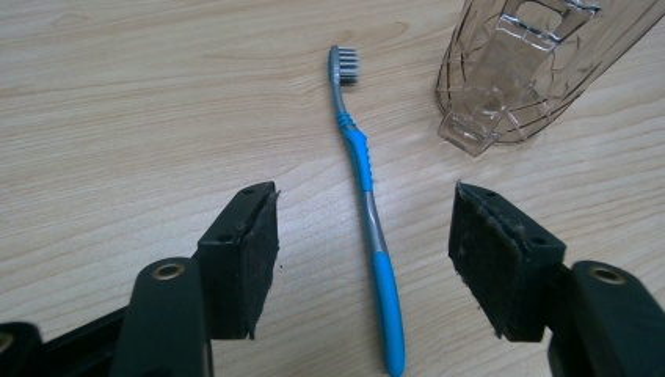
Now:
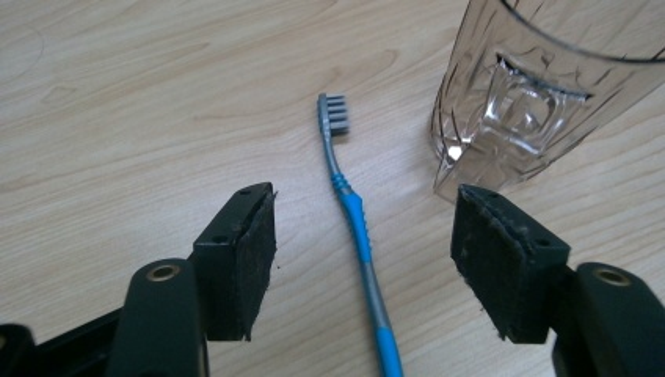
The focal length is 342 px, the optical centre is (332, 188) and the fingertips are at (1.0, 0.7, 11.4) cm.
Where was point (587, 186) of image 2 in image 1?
[582, 154]
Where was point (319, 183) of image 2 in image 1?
[325, 123]
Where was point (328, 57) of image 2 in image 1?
[341, 21]
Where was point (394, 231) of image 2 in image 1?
[395, 173]
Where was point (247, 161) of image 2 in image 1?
[254, 97]
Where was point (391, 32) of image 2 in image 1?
[402, 8]
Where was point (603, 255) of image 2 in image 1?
[597, 214]
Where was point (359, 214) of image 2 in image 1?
[363, 150]
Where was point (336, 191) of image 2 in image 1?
[341, 128]
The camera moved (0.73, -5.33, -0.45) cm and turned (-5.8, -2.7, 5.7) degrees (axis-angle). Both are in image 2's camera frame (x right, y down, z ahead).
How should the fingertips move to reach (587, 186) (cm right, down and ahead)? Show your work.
Same point in image 1: (582, 154)
Lens distortion: small
Corrected for the turn = (582, 154) rotated by (5.8, 2.7, -5.7) degrees = (606, 90)
Parallax in y = 90 − 186 = -96 px
Pixels from centre = 90 − 188 = -98 px
Depth = (focal length × move down − pixels from centre × move ahead) / parallax = (342 × (-5.33) − (-98) × (-0.45)) / (-96) = (-1822.86 − 44.1) / (-96) = -1866.96 / (-96) = 19.4 cm
Right of the camera ≈ 14.6 cm
Down from the camera ≈ -0.2 cm
From the fingertips = (right, down, depth) − fingertips = (14.6, -0.2, 19.4) − (1.0, 0.7, 11.4) = (13.6, -0.9, 8.0) cm
Would closing now pinch that exact spot? no
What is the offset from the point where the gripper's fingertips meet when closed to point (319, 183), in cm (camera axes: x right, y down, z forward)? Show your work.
Same point in image 1: (325, 123)
Lens distortion: small
Corrected for the turn = (325, 123) rotated by (5.8, 2.7, -5.7) degrees = (333, 87)
Parallax in y = 87 − 183 = -96 px
Pixels from centre = 87 − 188 = -101 px
Depth = (focal length × move down − pixels from centre × move ahead) / parallax = (342 × (-5.33) − (-101) × (-0.45)) / (-96) = (-1822.86 − 45.45) / (-96) = -1868.31 / (-96) = 19.5 cm
Right of the camera = (x − centre x) × depth / focal length = (319 − 332) × 19.5 / 342 = -0.7 cm
Down from the camera = (y − centre y) × depth / focal length = (183 − 188) × 19.5 / 342 = -0.3 cm
From the fingertips = (right, down, depth) − fingertips = (-0.7, -0.3, 19.5) − (1.0, 0.7, 11.4) = (-1.7, -1.0, 8.1) cm
Would closing now pinch that exact spot? no
